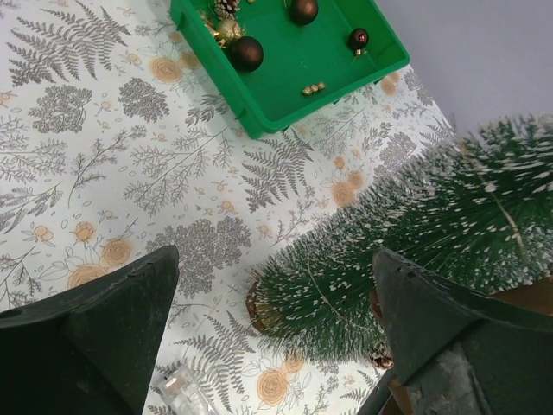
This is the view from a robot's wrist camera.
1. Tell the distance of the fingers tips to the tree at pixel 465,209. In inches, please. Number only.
3.5
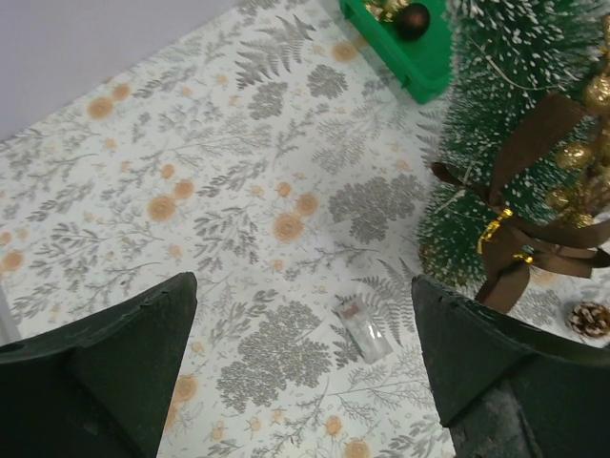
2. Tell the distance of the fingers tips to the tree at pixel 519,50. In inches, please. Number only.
5.7
